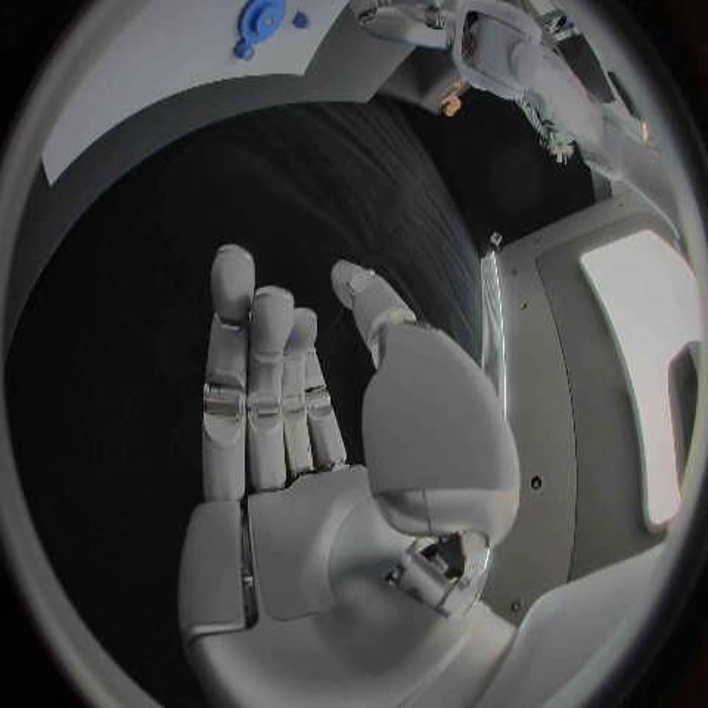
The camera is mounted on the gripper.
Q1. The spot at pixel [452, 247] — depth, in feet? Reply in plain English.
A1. Roughly 4.9 ft from the viewpoint.

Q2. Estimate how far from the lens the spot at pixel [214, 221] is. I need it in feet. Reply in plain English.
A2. Maybe 1.5 ft.

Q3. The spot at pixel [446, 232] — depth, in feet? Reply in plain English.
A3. I'd estimate 4.8 ft.

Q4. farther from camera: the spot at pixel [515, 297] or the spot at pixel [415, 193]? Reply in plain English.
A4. The spot at pixel [515, 297] is more distant.

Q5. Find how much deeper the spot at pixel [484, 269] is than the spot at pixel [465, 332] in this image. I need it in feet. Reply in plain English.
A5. My estimate is 2.1 ft.

